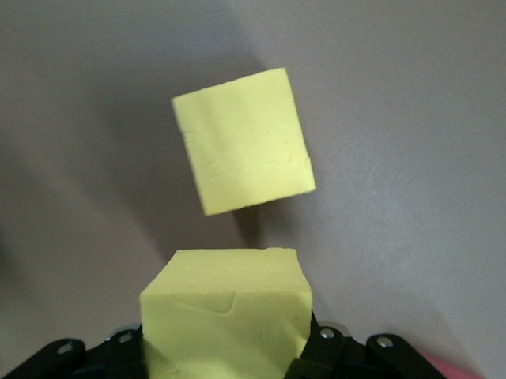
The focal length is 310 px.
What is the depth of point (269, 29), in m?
0.20
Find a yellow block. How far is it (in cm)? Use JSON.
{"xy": [239, 125], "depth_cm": 15.0}
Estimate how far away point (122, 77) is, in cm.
20.6
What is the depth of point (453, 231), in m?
0.21
